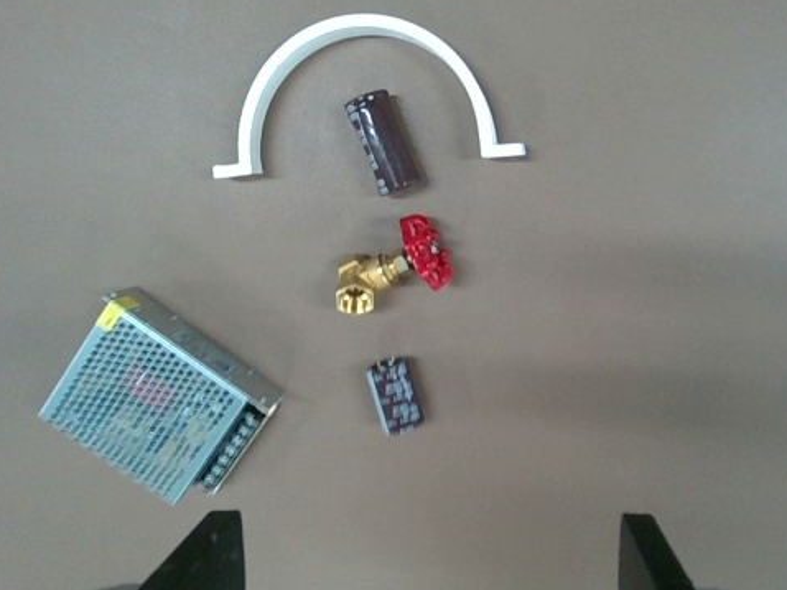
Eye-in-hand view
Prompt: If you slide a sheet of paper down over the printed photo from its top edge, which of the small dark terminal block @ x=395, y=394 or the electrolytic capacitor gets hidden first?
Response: the electrolytic capacitor

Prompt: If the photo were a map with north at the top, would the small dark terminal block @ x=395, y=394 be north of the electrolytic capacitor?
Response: no

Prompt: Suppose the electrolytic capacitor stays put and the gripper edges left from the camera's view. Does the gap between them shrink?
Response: yes

